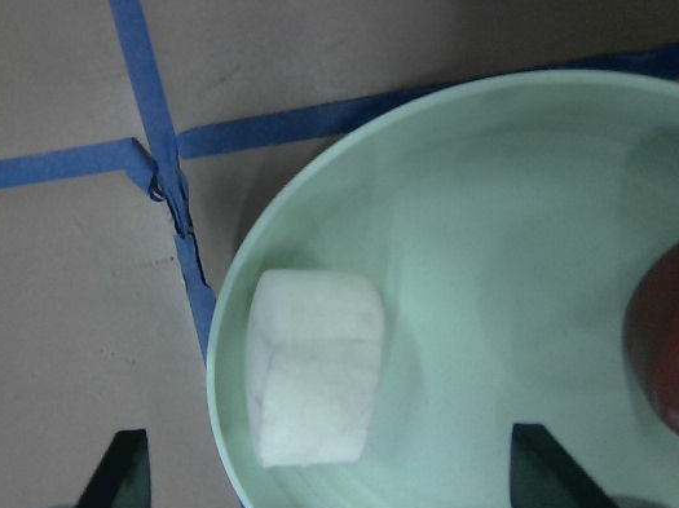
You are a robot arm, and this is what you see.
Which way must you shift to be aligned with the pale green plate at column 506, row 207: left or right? right
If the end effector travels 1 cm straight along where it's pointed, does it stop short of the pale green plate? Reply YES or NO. YES.
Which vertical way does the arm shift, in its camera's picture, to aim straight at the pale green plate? up
